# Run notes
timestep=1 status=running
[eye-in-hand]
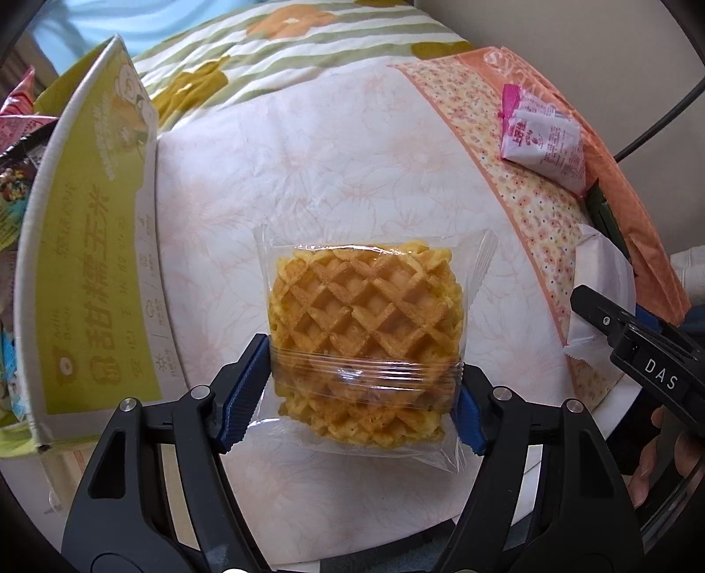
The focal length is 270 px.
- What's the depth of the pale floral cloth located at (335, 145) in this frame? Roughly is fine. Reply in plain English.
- Approximately 21 cm.
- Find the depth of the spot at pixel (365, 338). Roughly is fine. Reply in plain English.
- Maybe 9 cm.
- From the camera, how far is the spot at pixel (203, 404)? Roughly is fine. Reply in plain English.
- About 7 cm from the camera.
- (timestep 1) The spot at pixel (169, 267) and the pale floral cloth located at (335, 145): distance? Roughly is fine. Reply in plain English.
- Just about 16 cm.
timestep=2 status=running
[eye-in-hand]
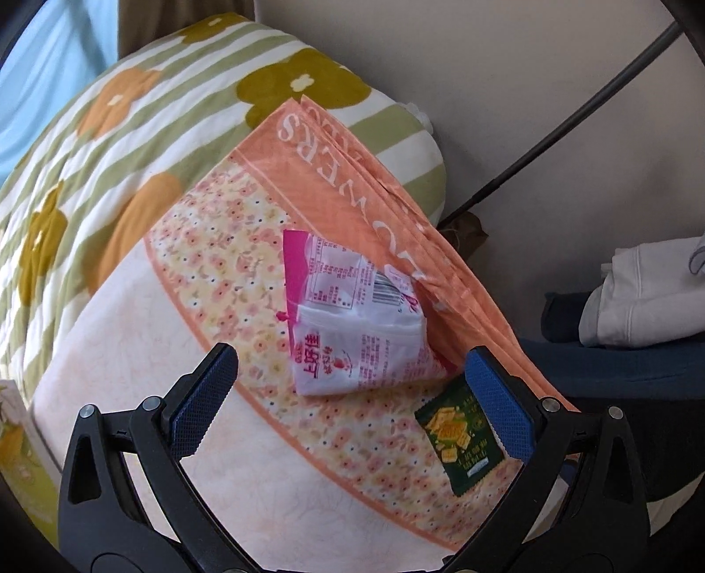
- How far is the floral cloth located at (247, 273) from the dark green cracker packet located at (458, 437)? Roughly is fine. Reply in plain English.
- Just about 19 cm.
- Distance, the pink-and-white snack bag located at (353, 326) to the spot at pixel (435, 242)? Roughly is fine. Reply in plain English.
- About 7 cm.
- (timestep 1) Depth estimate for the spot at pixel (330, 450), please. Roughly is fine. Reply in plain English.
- Its depth is about 14 cm.
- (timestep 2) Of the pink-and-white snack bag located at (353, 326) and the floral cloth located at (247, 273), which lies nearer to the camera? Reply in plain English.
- The pink-and-white snack bag.
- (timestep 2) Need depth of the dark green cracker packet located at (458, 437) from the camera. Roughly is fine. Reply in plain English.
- It's 16 cm away.
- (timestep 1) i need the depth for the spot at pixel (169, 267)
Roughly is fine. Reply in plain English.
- I'd say 17 cm.
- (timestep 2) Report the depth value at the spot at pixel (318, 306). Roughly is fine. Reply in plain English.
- 15 cm.
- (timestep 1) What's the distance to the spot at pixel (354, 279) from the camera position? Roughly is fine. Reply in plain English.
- 9 cm from the camera.
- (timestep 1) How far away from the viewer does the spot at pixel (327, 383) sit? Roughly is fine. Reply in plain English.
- 9 cm from the camera.
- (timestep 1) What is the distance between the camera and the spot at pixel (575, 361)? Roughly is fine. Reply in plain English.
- I'd estimate 15 cm.
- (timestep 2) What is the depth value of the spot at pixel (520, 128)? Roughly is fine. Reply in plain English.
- Maybe 44 cm.
